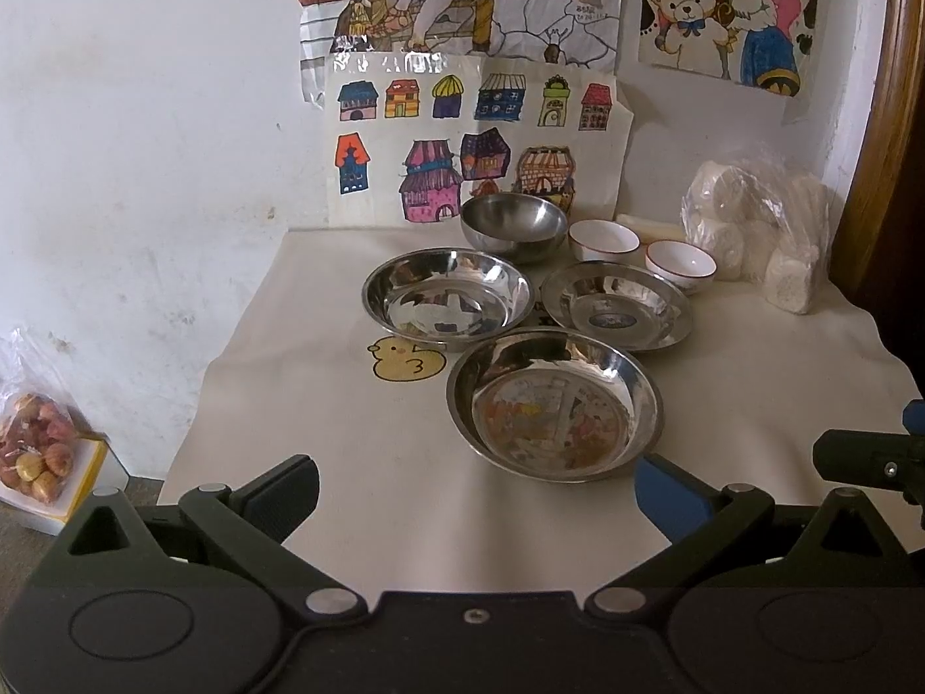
The z-distance from the camera to the duck sticker @ (400,360) is four hundred forty-two millimetres.
The z-distance from the camera to the white table cover is three hundred twenty-two millimetres.
The z-distance from the camera to the deep steel bowl @ (549,402) is three hundred ninety-seven millimetres.
